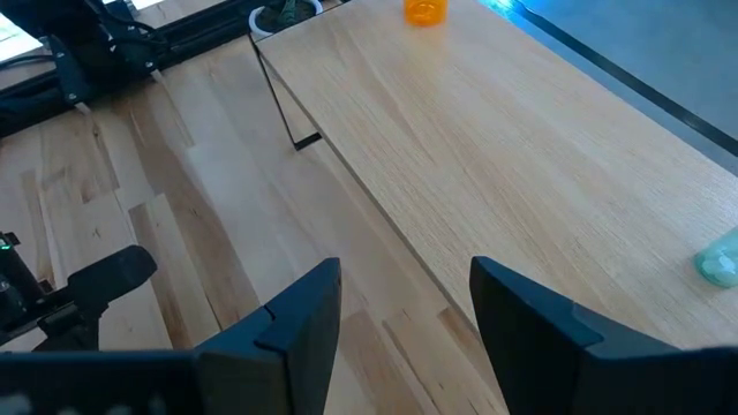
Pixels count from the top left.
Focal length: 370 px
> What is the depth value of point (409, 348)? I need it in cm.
33 centimetres
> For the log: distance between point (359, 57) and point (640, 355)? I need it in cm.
31 centimetres
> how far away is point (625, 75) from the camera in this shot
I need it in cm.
169 centimetres
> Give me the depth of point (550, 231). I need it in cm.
22 centimetres
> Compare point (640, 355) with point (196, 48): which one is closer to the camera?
Point (640, 355)
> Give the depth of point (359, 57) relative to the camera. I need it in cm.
31 centimetres
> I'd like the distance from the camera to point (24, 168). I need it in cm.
47 centimetres
